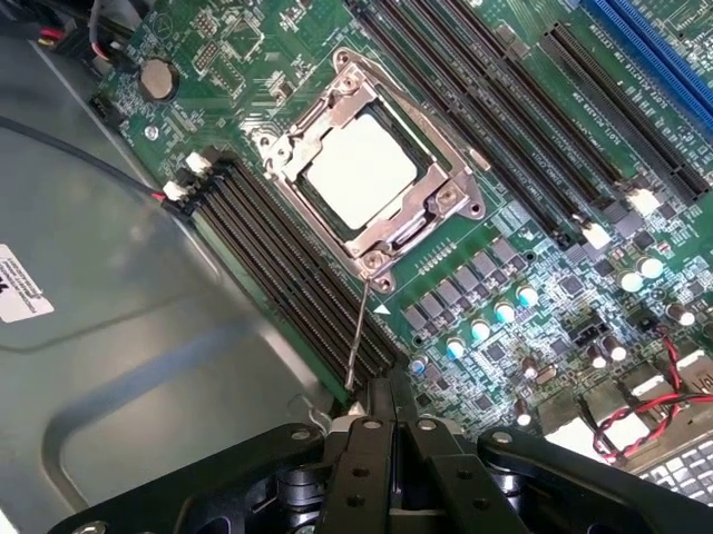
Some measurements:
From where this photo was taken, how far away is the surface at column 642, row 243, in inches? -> about 7.2 in
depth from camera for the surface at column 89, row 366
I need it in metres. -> about 0.145 m
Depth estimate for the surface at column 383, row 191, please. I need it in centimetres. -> about 20.2 cm
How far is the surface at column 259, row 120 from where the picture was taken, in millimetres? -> about 222 mm
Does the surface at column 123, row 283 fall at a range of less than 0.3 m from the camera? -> yes
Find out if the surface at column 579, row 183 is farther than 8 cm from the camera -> yes
